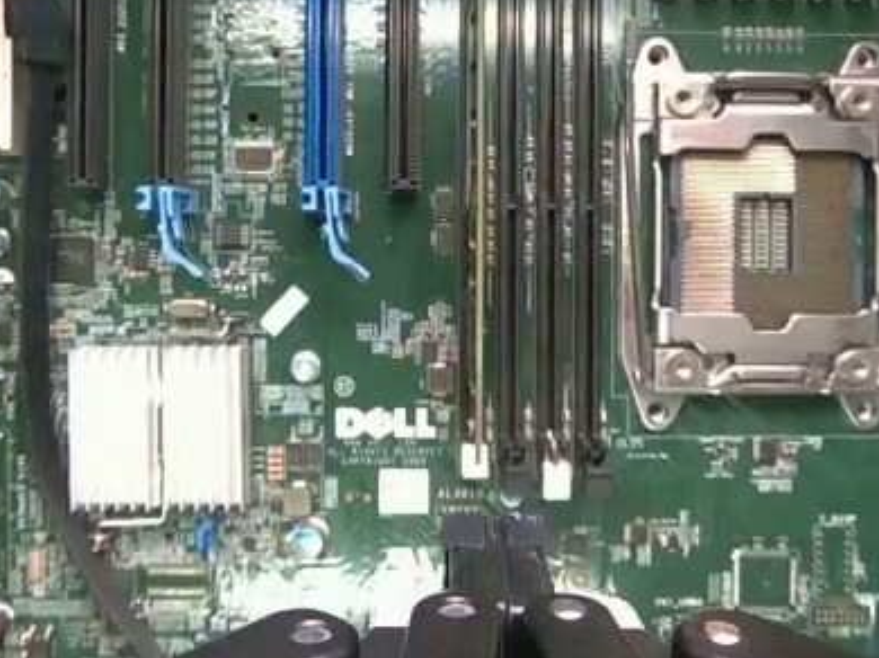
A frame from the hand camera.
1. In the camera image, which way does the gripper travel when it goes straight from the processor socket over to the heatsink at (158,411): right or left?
Left
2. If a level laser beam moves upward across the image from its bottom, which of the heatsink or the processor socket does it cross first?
The heatsink
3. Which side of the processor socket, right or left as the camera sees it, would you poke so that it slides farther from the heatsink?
Left
